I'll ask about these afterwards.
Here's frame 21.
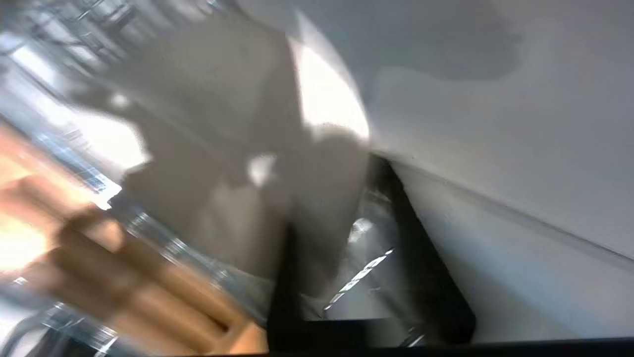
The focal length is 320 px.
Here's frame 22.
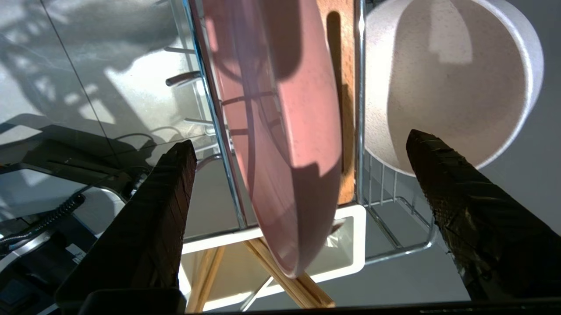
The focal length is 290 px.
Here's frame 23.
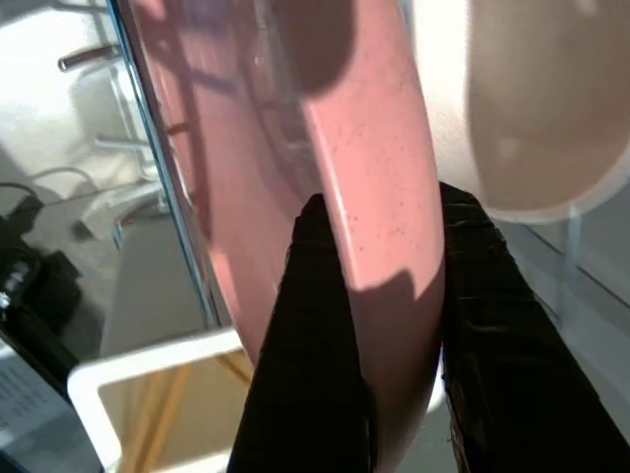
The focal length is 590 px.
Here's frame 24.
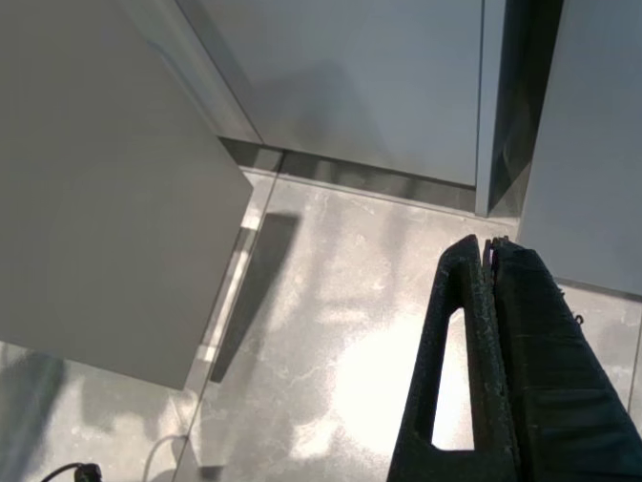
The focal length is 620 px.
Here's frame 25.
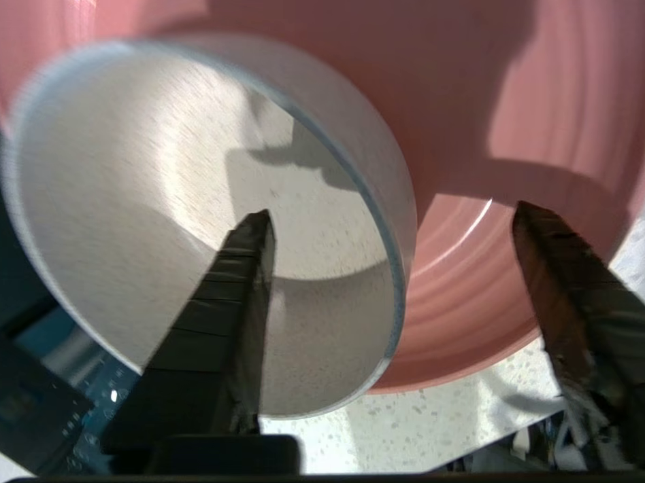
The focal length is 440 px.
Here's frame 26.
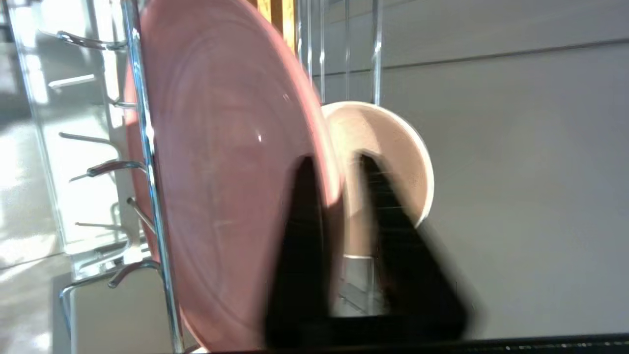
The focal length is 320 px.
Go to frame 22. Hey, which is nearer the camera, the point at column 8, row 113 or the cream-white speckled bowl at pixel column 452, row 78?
The cream-white speckled bowl at pixel column 452, row 78, I think.
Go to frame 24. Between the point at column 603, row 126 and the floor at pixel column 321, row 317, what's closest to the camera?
That would be the point at column 603, row 126.
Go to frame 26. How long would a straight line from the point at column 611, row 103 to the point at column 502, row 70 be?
Around 3.2 in.
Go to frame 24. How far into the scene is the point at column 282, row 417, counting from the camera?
Somewhere near 30.9 in.
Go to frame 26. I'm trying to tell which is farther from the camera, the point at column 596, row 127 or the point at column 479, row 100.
The point at column 479, row 100, it's more distant.
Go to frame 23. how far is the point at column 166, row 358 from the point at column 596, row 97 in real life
They're about 7.8 in apart.
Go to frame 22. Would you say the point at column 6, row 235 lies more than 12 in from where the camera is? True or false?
True.
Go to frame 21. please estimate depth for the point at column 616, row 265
About 8.3 in from the camera.
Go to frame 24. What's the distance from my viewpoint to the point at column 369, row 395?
The camera is 30.2 in from the point at column 369, row 395.
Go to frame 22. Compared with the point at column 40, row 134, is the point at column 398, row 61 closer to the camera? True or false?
True.
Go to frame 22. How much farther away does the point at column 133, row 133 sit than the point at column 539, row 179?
About 17.6 in.
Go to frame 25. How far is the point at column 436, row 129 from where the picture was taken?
5.5 in, roughly.
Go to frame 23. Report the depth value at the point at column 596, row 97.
Close to 8.0 in.
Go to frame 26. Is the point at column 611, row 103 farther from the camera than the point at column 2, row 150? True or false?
False.
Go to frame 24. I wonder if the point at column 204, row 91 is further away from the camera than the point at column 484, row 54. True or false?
True.
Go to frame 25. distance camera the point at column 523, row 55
Somewhere near 4.7 in.
